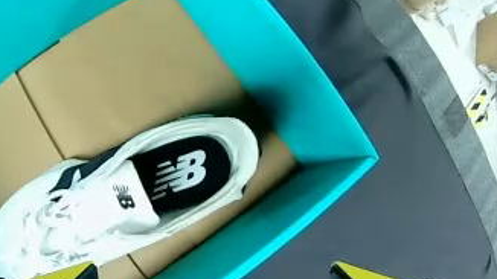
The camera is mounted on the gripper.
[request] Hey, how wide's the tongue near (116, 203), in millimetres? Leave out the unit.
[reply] 44
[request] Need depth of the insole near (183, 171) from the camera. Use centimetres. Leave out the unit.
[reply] 29.1
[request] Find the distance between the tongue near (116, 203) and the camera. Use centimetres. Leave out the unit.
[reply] 23.1
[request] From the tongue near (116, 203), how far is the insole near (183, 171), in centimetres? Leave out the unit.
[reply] 7.8
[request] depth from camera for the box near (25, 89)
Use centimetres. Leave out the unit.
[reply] 31.7
